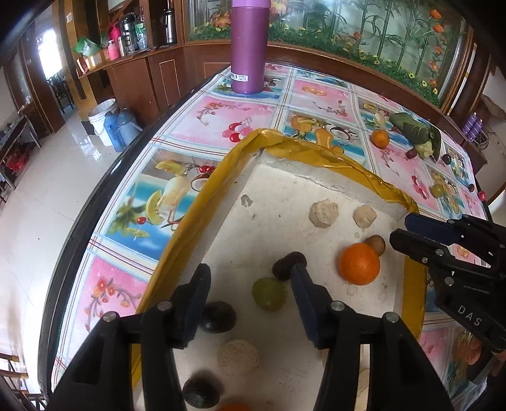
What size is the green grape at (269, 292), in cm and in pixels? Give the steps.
Physical size ≈ 2.2 cm
Opposite edges: (261, 307), (277, 279)
Apparent size = sqrt((277 - 261)^2 + (307 - 279)^2) = 32 px
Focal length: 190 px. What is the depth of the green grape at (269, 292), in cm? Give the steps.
Distance = focal length * physical size / apparent size = 190 * 2.2 / 32 = 13.1 cm
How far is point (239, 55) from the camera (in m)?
0.242
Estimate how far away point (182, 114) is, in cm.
25.0
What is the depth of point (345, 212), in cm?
17.9
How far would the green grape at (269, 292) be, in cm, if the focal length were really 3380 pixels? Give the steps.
Distance = focal length * physical size / apparent size = 3380 * 2.2 / 32 = 232.4 cm
